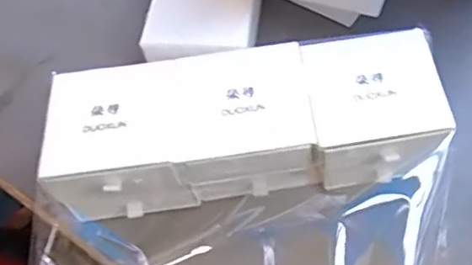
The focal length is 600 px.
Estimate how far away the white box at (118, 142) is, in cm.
44.2
